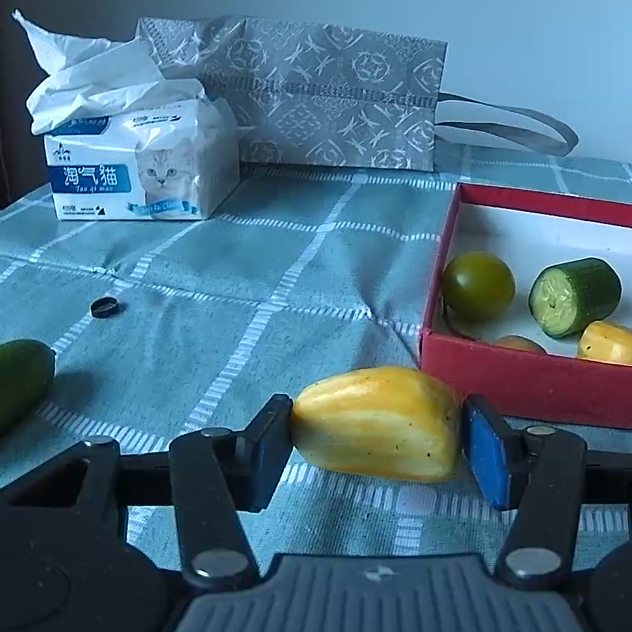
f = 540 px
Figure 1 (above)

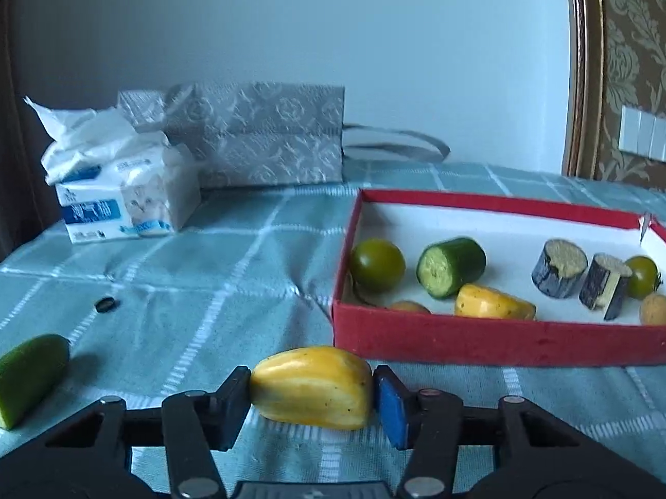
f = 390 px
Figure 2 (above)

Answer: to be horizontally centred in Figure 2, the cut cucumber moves right.
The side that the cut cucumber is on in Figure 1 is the right.
